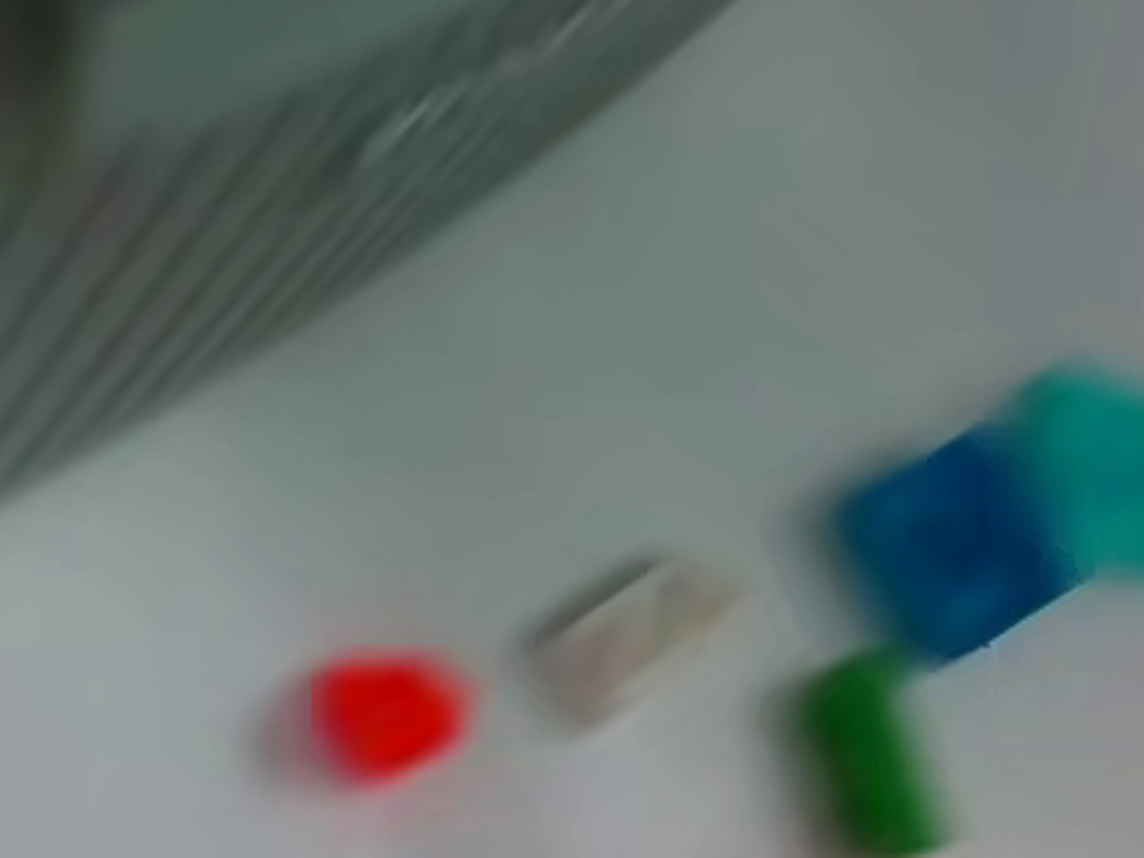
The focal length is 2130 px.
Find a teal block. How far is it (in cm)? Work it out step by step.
Position in the image: (1107, 443)
Edge pixels: (1112, 372), (1112, 576)
Apparent span = 576 - 372 = 204 px
Actual span ≈ 3.8 cm
Depth = focal length · actual span / apparent span = 2130 · 3.8 / 204 = 39.7 cm
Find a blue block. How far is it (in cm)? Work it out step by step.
Position in the image: (946, 537)
Edge pixels: (909, 462), (999, 636)
Apparent span = √((999 - 909)² + (636 - 462)²) = 196 px
Actual span ≈ 3.2 cm
Depth = focal length · actual span / apparent span = 2130 · 3.2 / 196 = 34.8 cm
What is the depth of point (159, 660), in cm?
30.2
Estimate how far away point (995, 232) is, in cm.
40.2
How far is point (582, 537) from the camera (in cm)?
33.9
